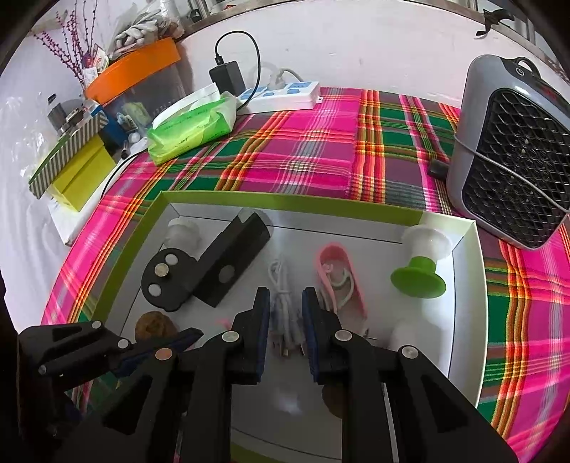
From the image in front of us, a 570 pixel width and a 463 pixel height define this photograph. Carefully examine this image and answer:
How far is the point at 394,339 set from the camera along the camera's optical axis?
8.7 centimetres

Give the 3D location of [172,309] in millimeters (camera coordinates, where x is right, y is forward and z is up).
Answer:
(-76, 131, -48)

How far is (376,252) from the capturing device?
0.13m

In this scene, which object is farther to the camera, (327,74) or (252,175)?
(327,74)

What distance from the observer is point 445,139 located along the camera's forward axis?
0.20 m

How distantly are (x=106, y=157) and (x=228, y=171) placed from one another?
0.37 metres

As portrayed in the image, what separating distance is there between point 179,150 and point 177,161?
1.6 centimetres

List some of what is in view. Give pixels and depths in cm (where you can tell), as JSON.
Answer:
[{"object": "bundled white cable", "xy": [281, 281]}, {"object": "pink clip", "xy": [338, 281], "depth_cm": 11.6}, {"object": "power strip", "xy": [285, 94], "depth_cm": 27.4}, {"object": "green-footed stand", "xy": [420, 274], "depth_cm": 9.2}, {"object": "grey heater", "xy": [516, 150]}]

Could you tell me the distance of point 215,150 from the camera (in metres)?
0.26

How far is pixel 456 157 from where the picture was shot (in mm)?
111

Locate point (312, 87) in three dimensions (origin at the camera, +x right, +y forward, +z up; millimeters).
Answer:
(45, 276, 232)

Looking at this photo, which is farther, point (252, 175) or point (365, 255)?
point (252, 175)

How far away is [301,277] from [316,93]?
0.30 m

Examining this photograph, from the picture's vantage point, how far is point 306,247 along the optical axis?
14.9 cm

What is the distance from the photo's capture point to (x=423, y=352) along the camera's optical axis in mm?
94

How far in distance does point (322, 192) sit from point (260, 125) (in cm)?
17.0

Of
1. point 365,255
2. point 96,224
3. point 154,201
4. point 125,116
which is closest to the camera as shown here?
point 365,255

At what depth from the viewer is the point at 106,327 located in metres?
0.12
